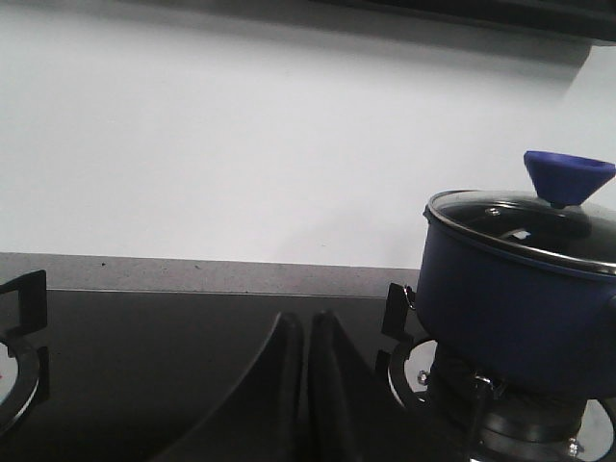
Quick one: depth of the blue cone knob at pixel (568, 175)?

~29.7 centimetres.

How much distance separates the camera from the pot at pixel (520, 303)?

~27.8 centimetres.

Tell me the distance from the camera to the point at (476, 436).

~31.5 centimetres.

What is the depth value of the point at (476, 107)?

~58.1 centimetres.

Give the depth of the point at (183, 76) relative to the camera.

~50.9 centimetres.

